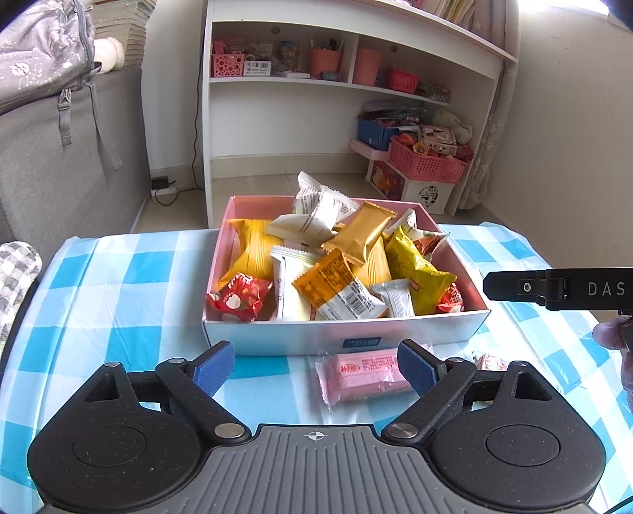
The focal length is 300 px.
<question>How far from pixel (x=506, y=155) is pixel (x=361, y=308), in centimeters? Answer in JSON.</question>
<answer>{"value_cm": 108.9}</answer>
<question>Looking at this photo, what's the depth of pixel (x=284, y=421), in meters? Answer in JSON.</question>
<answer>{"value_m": 0.201}</answer>
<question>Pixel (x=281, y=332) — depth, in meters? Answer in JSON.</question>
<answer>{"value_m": 0.218}</answer>
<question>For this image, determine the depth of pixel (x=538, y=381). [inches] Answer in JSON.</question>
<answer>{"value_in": 2.7}</answer>
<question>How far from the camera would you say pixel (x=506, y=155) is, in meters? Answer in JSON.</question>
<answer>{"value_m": 0.918}</answer>
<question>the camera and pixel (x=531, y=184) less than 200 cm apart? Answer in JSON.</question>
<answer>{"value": true}</answer>
